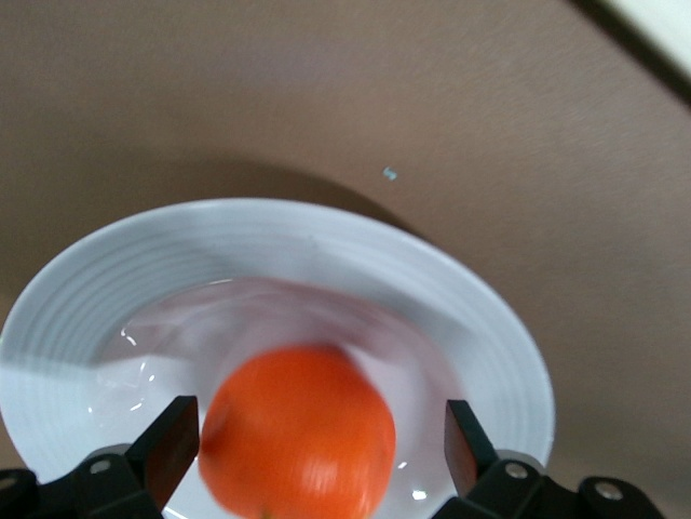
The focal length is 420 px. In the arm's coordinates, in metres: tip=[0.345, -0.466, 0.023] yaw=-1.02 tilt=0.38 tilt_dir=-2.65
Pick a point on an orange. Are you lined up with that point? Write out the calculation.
Orange: at (297, 434)
Where the gripper would land: (322, 422)
Gap right in the picture ≈ -0.006 m
Gap up in the picture ≈ 0.018 m (measured in the arm's xy plane; from this camera angle, the point appears below the landing spot)
Picture right, in the arm's axes = (cos(yaw), sin(yaw)) = (cos(-1.02), sin(-1.02)) = (0.523, -0.852)
Picture up, in the arm's axes = (-sin(yaw), cos(yaw)) = (0.852, 0.523)
Move = gap right × picture right + gap up × picture up = -0.006 × (0.523, -0.852) + 0.018 × (0.852, 0.523) = (0.012, 0.015) m
Goal = tip + move = (0.345, -0.466) + (0.012, 0.015) = (0.357, -0.451) m
Distance to move = √(0.012² + 0.015²) = 0.019 m
Lined up (within 0.02 m)? 0.019 < 0.02, so yes
